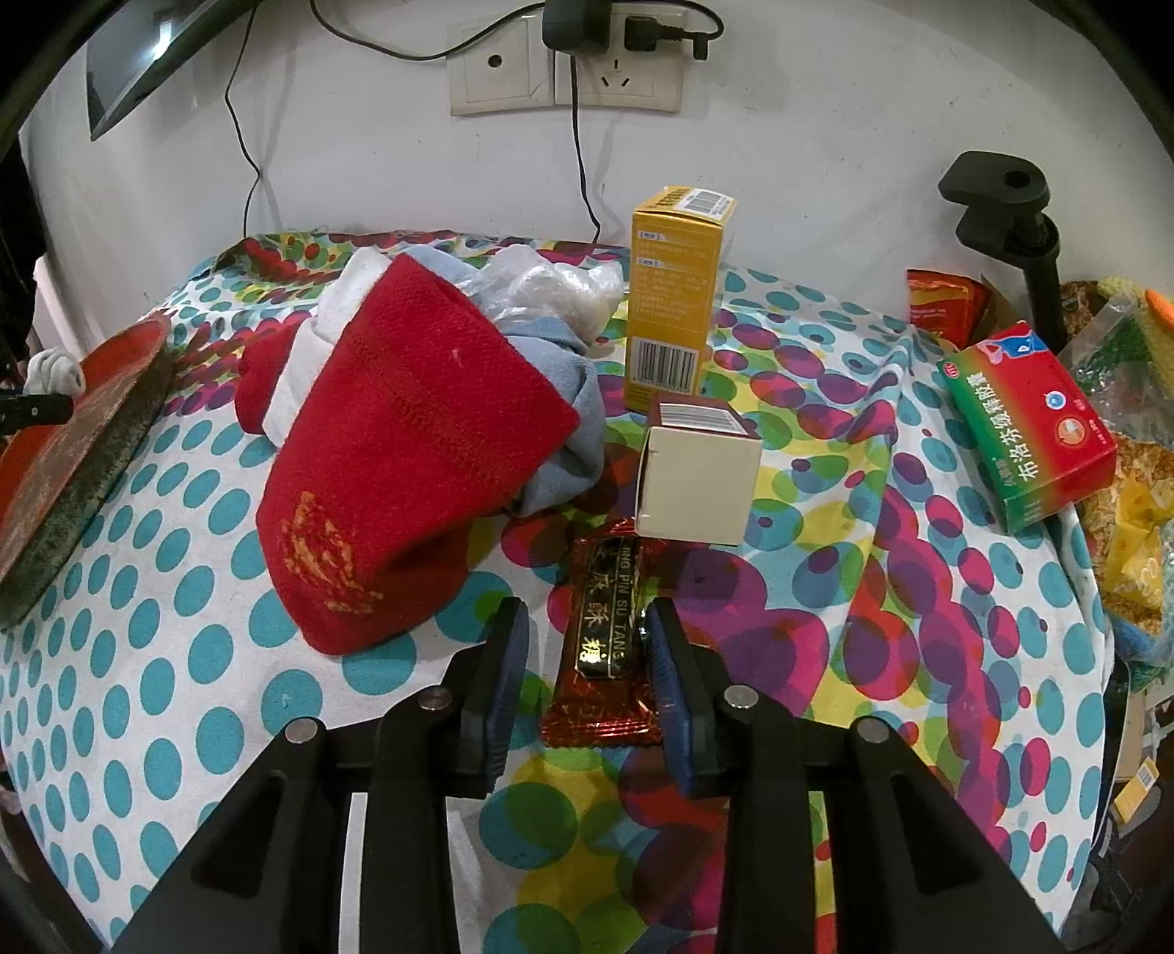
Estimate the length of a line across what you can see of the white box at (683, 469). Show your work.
Real size: about 2.9 cm
Edges: (640, 462), (755, 481)
Apparent size = sqrt((755 - 640)^2 + (481 - 462)^2) = 117 px
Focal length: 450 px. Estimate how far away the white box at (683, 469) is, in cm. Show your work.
Distance = focal length * real size / apparent size = 450 * 2.9 / 117 = 11.2 cm
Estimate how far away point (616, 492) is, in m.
0.16
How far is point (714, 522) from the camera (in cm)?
10.7
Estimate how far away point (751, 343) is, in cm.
22.6
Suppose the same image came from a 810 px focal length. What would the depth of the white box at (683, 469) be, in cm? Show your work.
Distance = focal length * real size / apparent size = 810 * 2.9 / 117 = 20.1 cm
